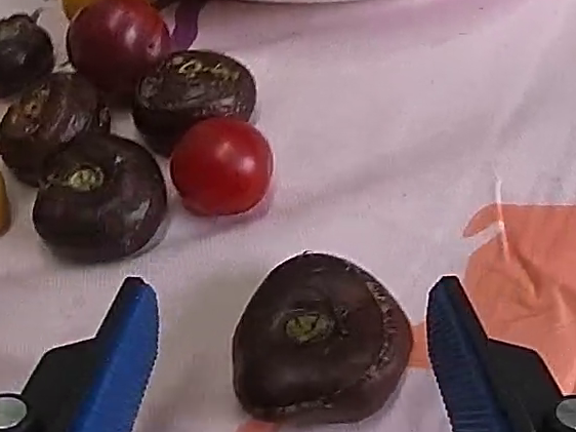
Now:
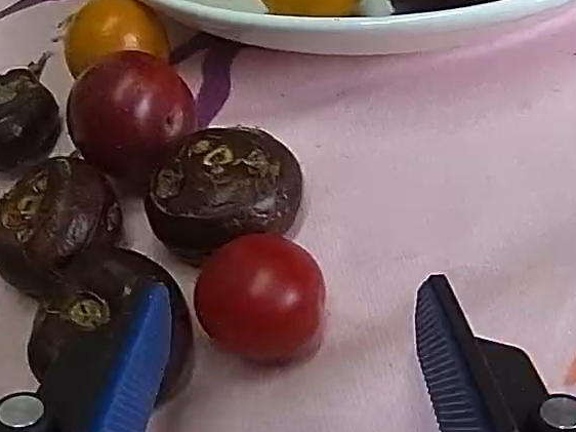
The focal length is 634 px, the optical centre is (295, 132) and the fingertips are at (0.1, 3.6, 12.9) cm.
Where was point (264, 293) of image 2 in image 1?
[226, 156]
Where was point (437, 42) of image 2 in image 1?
out of view
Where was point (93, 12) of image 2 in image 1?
out of view
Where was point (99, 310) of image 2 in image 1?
[95, 176]
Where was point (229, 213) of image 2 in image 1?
[198, 106]
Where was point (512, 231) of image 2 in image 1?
[423, 128]
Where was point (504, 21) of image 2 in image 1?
out of view
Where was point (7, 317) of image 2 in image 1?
[12, 201]
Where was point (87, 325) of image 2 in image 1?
[84, 188]
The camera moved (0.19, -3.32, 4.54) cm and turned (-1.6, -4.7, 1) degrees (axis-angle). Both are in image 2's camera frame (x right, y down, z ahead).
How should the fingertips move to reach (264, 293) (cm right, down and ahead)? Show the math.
Match in image 1: (226, 156)
Lens distortion: small
With the camera's turn undone = (226, 156) rotated by (1.6, 4.7, -1) degrees = (279, 139)
Disparity in y = 139 - 293 = -154 px
Pixels from centre = 139 - 132 = 7 px
Depth = (focal length × move down - pixels from centre × move ahead) / disparity = (634 × (-3.32) - 7 × 4.54) / (-154) = (-2104.88 - 31.78) / (-154) = -2136.66 / (-154) = 13.9 cm
Right of the camera = (x - centre x) × depth / focal length = (264 - 295) × 13.9 / 634 = -0.7 cm
Down from the camera = (y - centre y) × depth / focal length = (293 - 132) × 13.9 / 634 = 3.5 cm
Offset = (right, down, depth) - fingertips = (-0.7, 3.5, 13.9) - (0.1, 3.6, 12.9) = (-0.8, -0.1, 1.0) cm
Between the fingers? maybe
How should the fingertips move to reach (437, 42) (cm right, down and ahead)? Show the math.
Match in image 1: out of view, so can't triangulate
Depth ≈ 17.9 cm
Right of the camera = (x - centre x) × depth / focal length = (437 - 295) × 17.9 / 634 = 4.0 cm
Down from the camera = (y - centre y) × depth / focal length = (42 - 132) × 17.9 / 634 = -2.5 cm
Offset = (right, down, depth) - fingertips = (4.0, -2.5, 17.9) - (0.1, 3.6, 12.9) = (3.9, -6.1, 5.0) cm
Between the fingers? no
